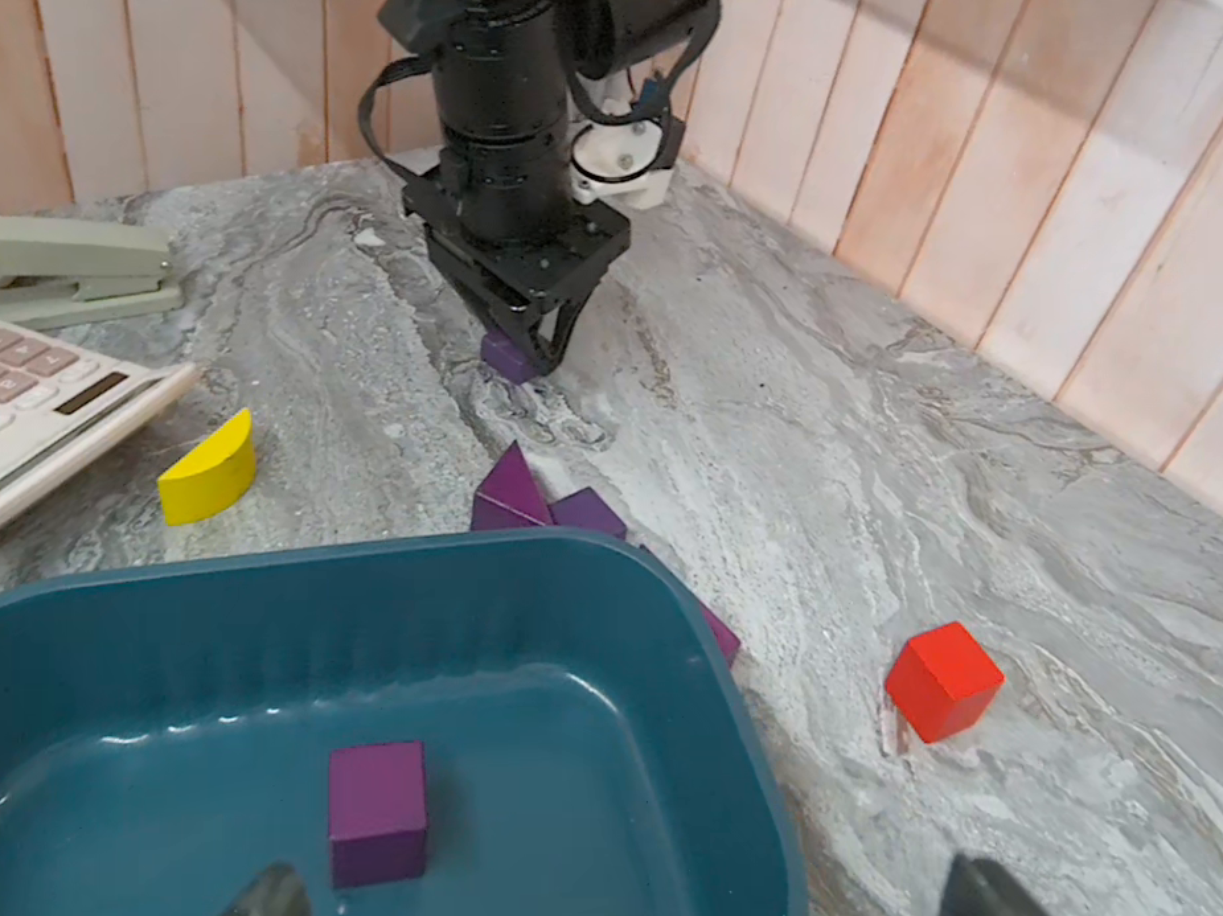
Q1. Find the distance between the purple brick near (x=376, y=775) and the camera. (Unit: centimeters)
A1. 28.4

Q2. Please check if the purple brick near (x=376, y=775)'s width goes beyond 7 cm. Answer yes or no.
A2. No

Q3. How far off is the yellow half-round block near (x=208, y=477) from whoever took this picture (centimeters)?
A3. 38.1

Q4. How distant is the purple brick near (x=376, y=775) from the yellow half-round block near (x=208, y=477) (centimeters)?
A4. 16.2

